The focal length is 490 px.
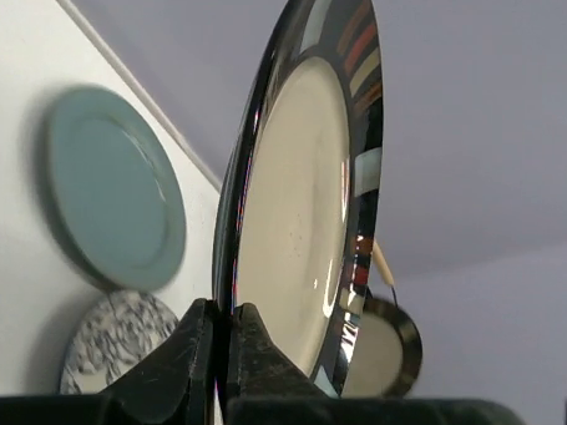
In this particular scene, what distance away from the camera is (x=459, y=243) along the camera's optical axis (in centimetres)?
97.0

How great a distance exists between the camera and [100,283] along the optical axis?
44.1cm

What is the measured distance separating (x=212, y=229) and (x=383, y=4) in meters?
0.362

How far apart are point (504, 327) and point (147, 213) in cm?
72.6

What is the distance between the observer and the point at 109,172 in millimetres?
494

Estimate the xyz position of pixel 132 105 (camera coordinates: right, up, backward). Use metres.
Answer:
(-0.185, 0.131, -0.595)

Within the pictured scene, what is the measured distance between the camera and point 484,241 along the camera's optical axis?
3.172 feet

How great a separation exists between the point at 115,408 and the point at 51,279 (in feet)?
1.289

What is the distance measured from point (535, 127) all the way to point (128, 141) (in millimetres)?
575

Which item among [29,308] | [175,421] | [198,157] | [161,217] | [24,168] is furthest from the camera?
[198,157]

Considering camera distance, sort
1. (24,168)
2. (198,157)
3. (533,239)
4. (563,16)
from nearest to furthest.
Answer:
(24,168)
(563,16)
(198,157)
(533,239)

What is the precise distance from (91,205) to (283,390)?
0.416 meters

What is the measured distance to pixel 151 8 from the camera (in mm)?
564

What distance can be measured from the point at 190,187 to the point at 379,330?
0.381 m

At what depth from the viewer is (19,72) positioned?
420 mm

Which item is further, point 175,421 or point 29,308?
point 29,308

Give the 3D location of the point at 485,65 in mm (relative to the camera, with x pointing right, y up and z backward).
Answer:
(256, 186, -655)

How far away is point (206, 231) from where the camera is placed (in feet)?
2.261

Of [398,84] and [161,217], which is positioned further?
[398,84]

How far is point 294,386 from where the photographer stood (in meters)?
0.079

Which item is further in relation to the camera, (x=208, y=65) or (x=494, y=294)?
(x=494, y=294)

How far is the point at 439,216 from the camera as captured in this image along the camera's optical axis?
2.947 feet

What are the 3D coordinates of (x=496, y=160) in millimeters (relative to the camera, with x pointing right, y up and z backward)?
(331, 80, -793)
